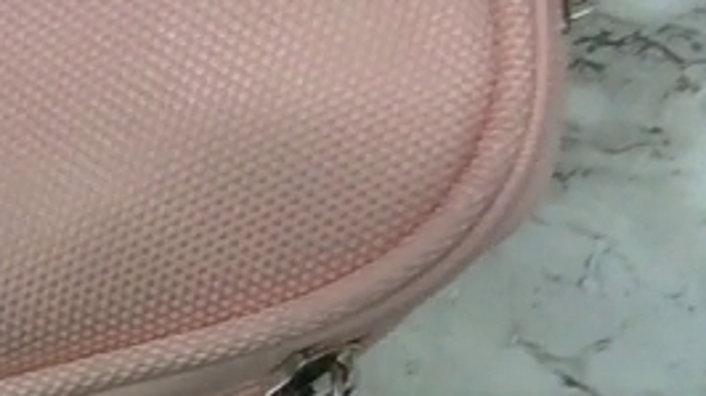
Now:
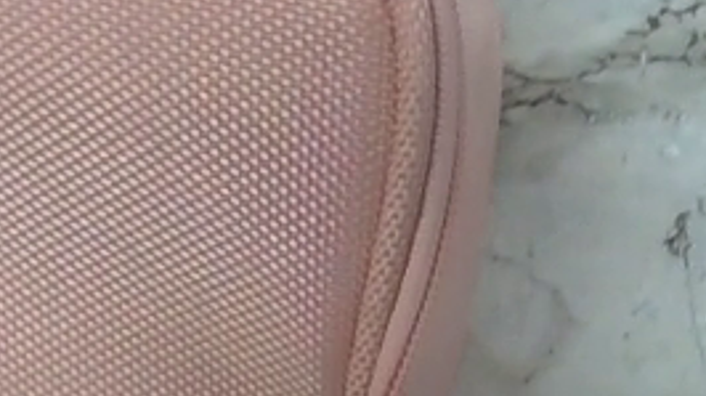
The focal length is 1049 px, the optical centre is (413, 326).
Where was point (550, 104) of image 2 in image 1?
out of view
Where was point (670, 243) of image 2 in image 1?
out of view
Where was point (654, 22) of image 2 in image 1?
out of view
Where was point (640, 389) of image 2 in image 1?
out of view
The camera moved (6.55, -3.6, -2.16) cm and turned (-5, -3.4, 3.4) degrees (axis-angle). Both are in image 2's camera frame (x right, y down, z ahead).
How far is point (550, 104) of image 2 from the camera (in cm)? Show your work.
Same point in image 1: out of view, so can't triangulate
Depth by eye ≈ 21.6 cm
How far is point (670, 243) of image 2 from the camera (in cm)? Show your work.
Same point in image 1: out of view, so can't triangulate
Depth by eye ≈ 21.7 cm
